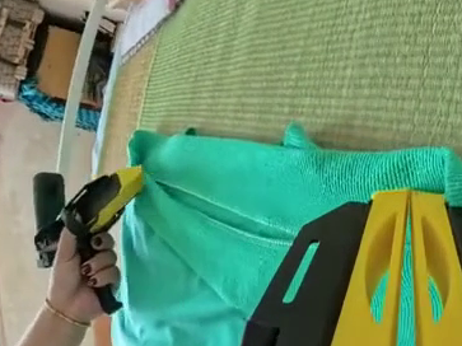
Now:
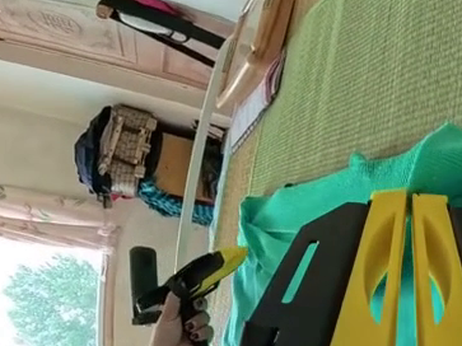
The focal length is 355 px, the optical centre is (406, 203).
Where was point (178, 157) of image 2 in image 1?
[63, 53]
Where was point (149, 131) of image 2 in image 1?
[34, 25]
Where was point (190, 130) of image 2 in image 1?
[78, 22]
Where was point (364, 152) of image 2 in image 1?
[301, 119]
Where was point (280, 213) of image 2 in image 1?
[179, 166]
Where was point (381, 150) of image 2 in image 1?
[326, 124]
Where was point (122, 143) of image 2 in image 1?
[5, 39]
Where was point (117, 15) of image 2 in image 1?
out of view
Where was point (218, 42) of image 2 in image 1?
out of view
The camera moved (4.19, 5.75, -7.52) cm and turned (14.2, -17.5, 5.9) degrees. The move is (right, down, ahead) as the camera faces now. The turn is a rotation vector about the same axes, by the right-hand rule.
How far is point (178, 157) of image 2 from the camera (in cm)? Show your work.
Same point in image 1: (63, 53)
Lens distortion: too large to triangulate
Depth ~ 191.3 cm
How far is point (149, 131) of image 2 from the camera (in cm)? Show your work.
Same point in image 1: (34, 25)
Lens distortion: too large to triangulate
Depth ~ 169.2 cm
